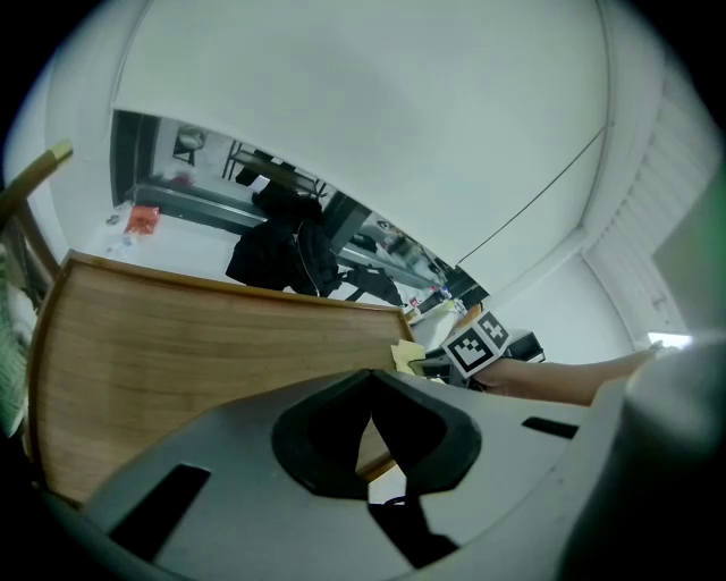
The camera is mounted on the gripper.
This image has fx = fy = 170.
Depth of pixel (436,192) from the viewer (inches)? The depth is 23.6 inches.
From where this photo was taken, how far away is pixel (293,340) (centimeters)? 23.5 centimeters or so.
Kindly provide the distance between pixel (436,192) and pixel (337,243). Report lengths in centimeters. ~46.1 centimeters
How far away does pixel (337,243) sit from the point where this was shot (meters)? Roughly 0.729 meters.
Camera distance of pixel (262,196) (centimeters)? The camera is 69.6 centimeters from pixel (262,196).
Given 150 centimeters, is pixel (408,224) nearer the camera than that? yes
